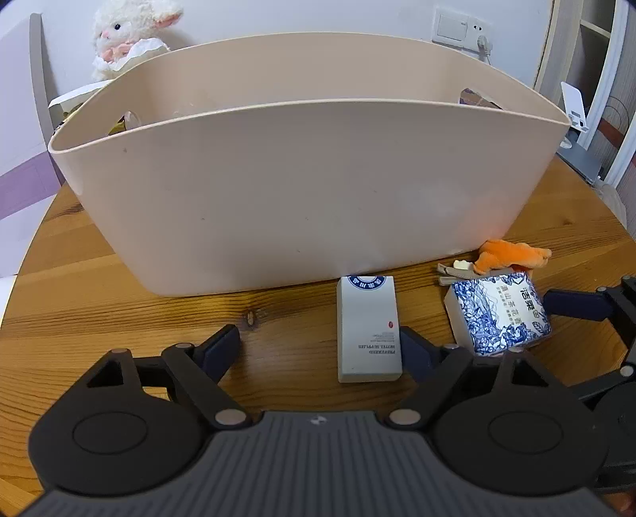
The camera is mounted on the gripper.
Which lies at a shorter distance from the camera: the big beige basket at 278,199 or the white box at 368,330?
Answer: The big beige basket
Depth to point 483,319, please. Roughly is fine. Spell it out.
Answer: Fifteen centimetres
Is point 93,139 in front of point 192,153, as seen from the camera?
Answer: No
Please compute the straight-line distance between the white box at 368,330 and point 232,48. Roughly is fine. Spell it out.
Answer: Twenty-six centimetres
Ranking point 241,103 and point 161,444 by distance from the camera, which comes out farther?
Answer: Point 241,103
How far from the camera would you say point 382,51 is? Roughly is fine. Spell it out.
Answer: Twenty-four centimetres
